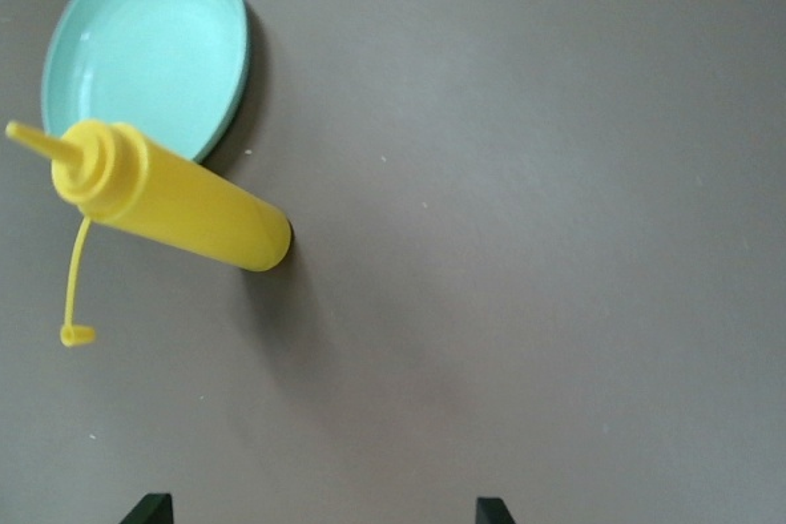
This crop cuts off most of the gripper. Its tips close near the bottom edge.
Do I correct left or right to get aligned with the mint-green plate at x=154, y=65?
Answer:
left
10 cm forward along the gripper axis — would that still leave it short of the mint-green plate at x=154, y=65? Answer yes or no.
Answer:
yes
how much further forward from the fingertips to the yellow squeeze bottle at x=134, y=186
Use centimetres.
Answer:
7.7
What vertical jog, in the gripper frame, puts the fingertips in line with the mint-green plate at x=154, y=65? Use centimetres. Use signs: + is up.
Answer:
23.4
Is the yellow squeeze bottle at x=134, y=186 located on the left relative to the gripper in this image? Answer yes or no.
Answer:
yes
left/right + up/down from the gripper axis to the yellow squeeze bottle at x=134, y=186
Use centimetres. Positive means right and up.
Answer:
-9.0, 11.1
